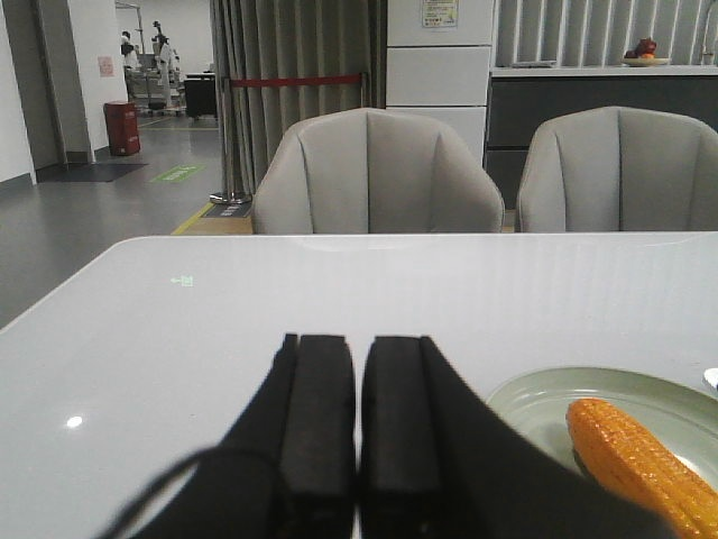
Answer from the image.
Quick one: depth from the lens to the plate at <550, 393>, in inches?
The camera is 17.3 in from the plate at <550, 393>.
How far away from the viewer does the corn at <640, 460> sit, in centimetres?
32.6 cm or so.
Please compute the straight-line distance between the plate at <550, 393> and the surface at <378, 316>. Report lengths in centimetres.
Roughly 22.0 cm.
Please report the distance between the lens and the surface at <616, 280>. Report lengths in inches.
27.6 in.
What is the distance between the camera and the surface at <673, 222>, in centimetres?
The surface at <673, 222> sits about 113.4 cm away.
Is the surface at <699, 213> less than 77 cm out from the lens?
No
